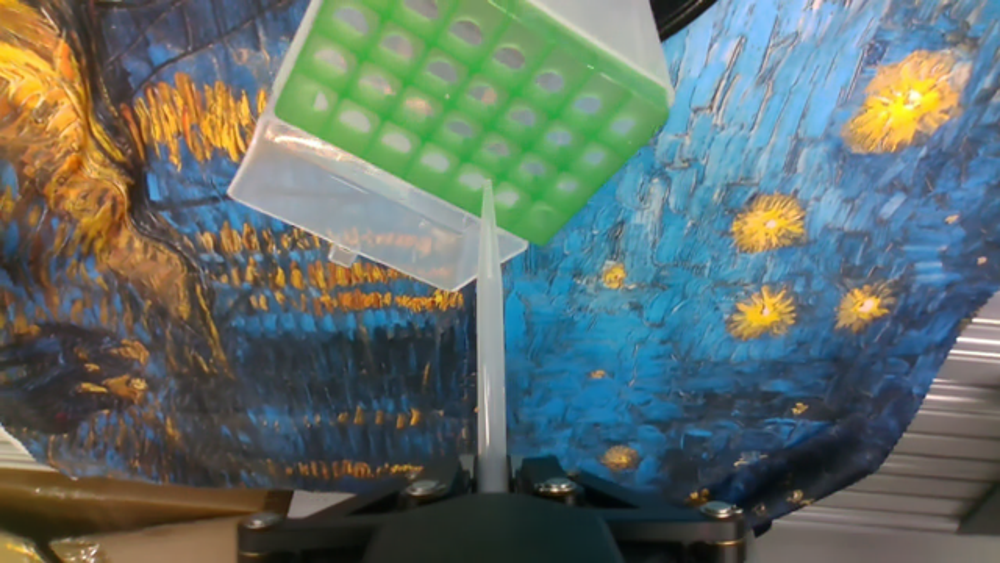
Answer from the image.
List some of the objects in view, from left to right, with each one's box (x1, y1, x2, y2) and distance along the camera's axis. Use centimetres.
- brown cardboard box: [0, 471, 291, 541], 110.1 cm
- green pipette tip box: [264, 0, 672, 253], 25.0 cm

